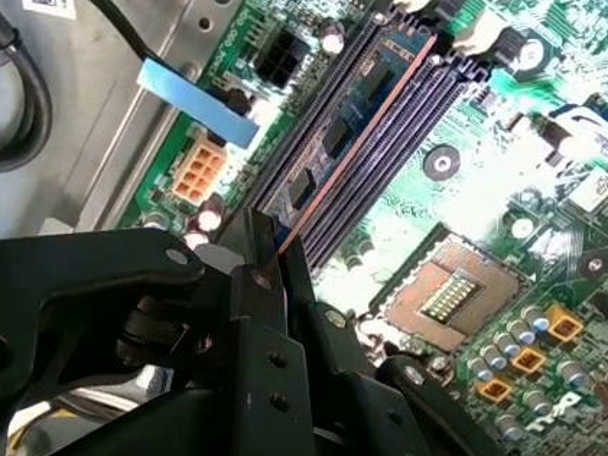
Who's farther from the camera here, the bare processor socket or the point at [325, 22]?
bare processor socket
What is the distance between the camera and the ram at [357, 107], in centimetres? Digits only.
17.5
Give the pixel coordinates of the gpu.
Not in this picture
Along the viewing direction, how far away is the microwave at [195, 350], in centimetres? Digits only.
Can't see any microwave
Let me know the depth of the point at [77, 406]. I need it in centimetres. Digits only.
22.4
